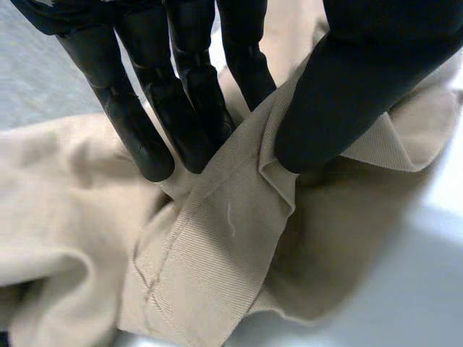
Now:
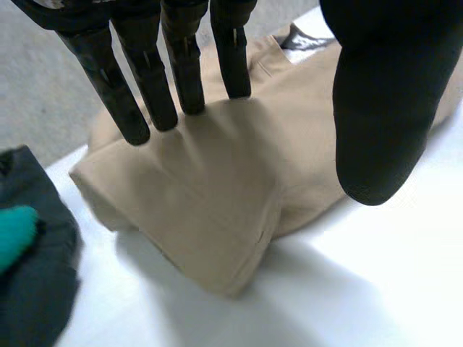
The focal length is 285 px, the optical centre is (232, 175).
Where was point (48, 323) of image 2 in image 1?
out of view
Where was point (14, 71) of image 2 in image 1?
out of view
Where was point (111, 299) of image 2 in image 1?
out of view
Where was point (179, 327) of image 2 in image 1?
out of view
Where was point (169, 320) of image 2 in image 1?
out of view
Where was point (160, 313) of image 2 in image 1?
out of view
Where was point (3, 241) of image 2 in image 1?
out of view
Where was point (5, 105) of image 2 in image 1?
out of view
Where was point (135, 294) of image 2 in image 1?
out of view
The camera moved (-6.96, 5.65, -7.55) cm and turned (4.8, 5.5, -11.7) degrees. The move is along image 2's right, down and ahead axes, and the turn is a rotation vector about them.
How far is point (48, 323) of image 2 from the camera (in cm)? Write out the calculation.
Match in image 1: out of view, so can't triangulate
Depth by eye ≈ 19.1 cm
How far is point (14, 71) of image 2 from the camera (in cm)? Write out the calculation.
Match in image 1: out of view, so can't triangulate
Depth by eye ≈ 52.8 cm
